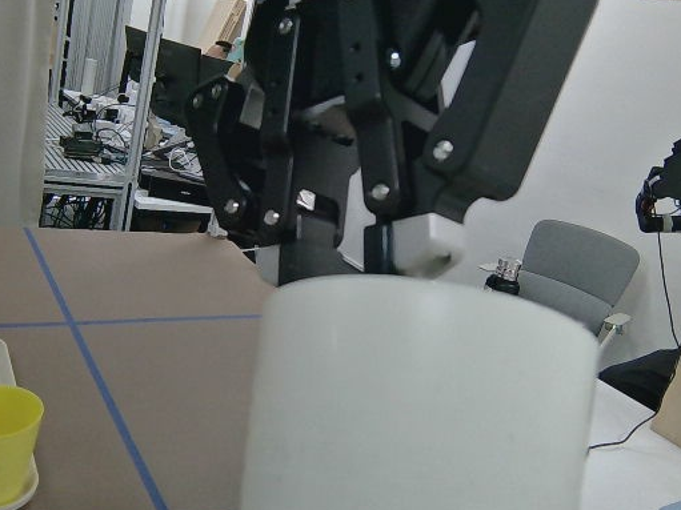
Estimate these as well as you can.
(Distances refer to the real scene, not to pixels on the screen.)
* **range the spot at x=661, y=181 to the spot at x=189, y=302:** 93.1 cm
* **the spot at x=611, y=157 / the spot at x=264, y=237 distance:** 275.2 cm
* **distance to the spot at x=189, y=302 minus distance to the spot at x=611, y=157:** -165.1 cm
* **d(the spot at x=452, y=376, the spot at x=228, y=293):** 97.7 cm
